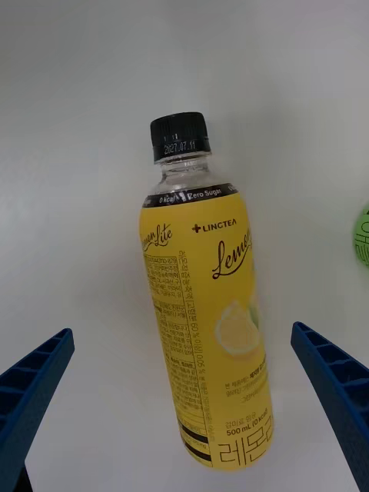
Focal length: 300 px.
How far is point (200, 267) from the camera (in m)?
0.149
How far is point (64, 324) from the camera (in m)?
0.216
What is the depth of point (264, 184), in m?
0.209
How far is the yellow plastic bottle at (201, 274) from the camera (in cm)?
17.0
